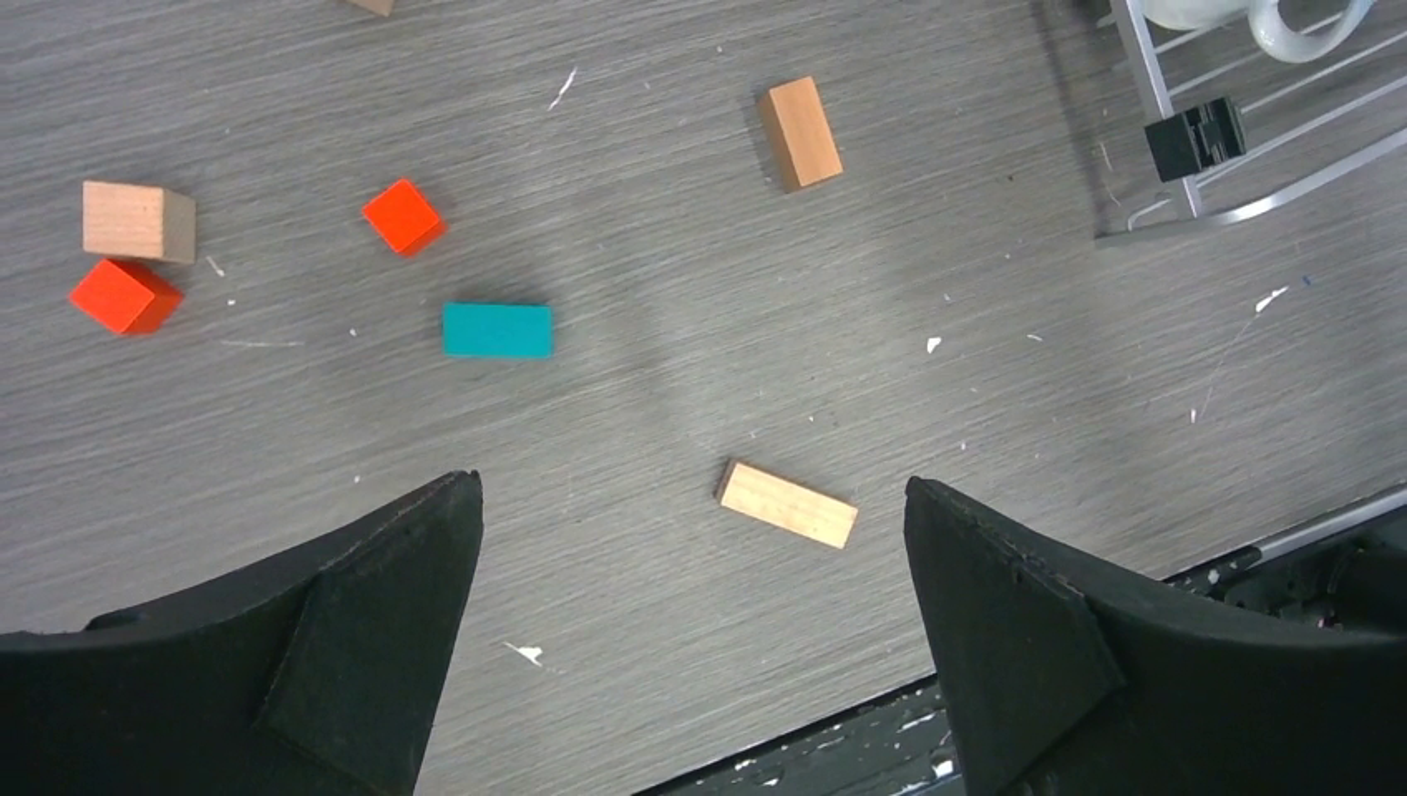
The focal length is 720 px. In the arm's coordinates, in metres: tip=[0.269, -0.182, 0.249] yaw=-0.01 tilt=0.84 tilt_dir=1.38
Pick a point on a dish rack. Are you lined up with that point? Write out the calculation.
Dish rack: pixel (1198, 219)
Where the gripper would land if lowered vertically: (608, 416)
Error right in the picture ≈ 0.284 m
Error up in the picture ≈ 0.099 m
Picture right, in the arm's axes = (cos(yaw), sin(yaw)) = (cos(-0.01), sin(-0.01)) = (1.000, -0.010)
Picture up, in the arm's axes = (-sin(yaw), cos(yaw)) = (0.010, 1.000)
Move = error right * picture right + error up * picture up = 0.284 * (1.000, -0.010) + 0.099 * (0.010, 1.000) = (0.285, 0.096) m
Goal = tip + move = (0.269, -0.182) + (0.285, 0.096) = (0.554, -0.086) m
Distance to move = sqrt(0.285^2 + 0.096^2) = 0.301 m
Lined up (within 0.02 m)? 0.301 >= 0.02, so no
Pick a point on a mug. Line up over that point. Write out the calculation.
Mug: pixel (1296, 42)
Where the gripper would land if lowered vertically: (608, 416)
Error right in the picture ≈ 0.342 m
Error up in the picture ≈ 0.191 m
Picture right, in the arm's axes = (cos(yaw), sin(yaw)) = (cos(-0.01), sin(-0.01)) = (1.000, -0.010)
Picture up, in the arm's axes = (-sin(yaw), cos(yaw)) = (0.010, 1.000)
Move = error right * picture right + error up * picture up = 0.342 * (1.000, -0.010) + 0.191 * (0.010, 1.000) = (0.344, 0.188) m
Goal = tip + move = (0.269, -0.182) + (0.344, 0.188) = (0.613, 0.006) m
Distance to move = sqrt(0.344^2 + 0.188^2) = 0.392 m
Already lined up (within 0.02 m)? 0.392 >= 0.02, so no
